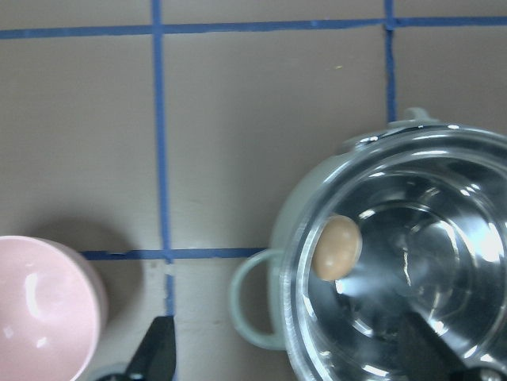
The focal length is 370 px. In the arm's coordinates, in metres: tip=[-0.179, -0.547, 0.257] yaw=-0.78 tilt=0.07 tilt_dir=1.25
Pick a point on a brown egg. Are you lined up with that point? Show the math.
Brown egg: pixel (337, 252)
Spot straight below the gripper: (276, 258)
Offset right in the picture ≈ 0.056 m
Offset up in the picture ≈ -0.004 m
Picture right, in the arm's axes = (cos(yaw), sin(yaw)) = (cos(-0.78), sin(-0.78)) = (0.711, -0.703)
Picture up, in the arm's axes = (-sin(yaw), cos(yaw)) = (0.703, 0.711)
Move = offset right × picture right + offset up × picture up = 0.056 × (0.711, -0.703) + (-0.004) × (0.703, 0.711) = (0.037, -0.042) m
Goal = tip + move = (-0.179, -0.547) + (0.037, -0.042) = (-0.142, -0.589) m
Distance to move = √(0.037² + (-0.042)²) = 0.056 m
Lined up (within 0.02 m)? 0.056 ≥ 0.02, so no
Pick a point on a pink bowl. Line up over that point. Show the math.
Pink bowl: pixel (53, 307)
Spot straight below the gripper: (276, 258)
Offset right in the picture ≈ -0.239 m
Offset up in the picture ≈ -0.076 m
Picture right, in the arm's axes = (cos(yaw), sin(yaw)) = (cos(-0.78), sin(-0.78)) = (0.711, -0.703)
Picture up, in the arm's axes = (-sin(yaw), cos(yaw)) = (0.703, 0.711)
Move = offset right × picture right + offset up × picture up = -0.239 × (0.711, -0.703) + (-0.076) × (0.703, 0.711) = (-0.223, 0.114) m
Goal = tip + move = (-0.179, -0.547) + (-0.223, 0.114) = (-0.402, -0.433) m
Distance to move = √((-0.223)² + 0.114²) = 0.250 m
Lined up before the move (within 0.02 m)? 0.250 ≥ 0.02, so no
